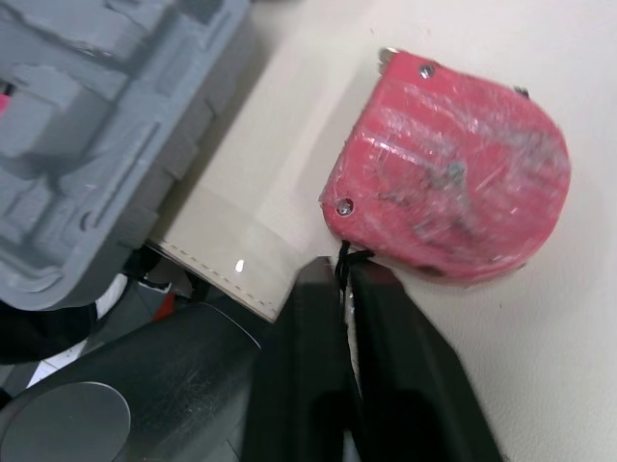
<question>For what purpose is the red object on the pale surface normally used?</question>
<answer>It is normally used for measuring lengths and distances.</answer>
<question>Checking: how far is the tape measure near (x=454, y=182) from my camera right now, in cm? Leave out the unit.</question>
<answer>9.3</answer>
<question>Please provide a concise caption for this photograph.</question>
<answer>Worn red tape measure near gripper</answer>
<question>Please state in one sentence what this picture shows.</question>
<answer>The picture shows a worn red tape measure on a pale surface, with dark gripper jaws in front of it and a grey molded object at the upper left.</answer>
